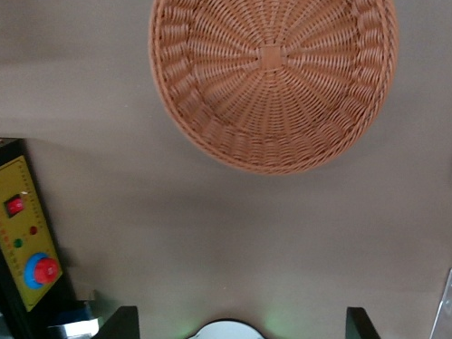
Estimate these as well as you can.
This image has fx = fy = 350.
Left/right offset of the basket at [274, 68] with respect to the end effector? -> right 1.7 cm
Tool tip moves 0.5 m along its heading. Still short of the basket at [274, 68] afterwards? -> no
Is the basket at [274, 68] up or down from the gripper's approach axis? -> up
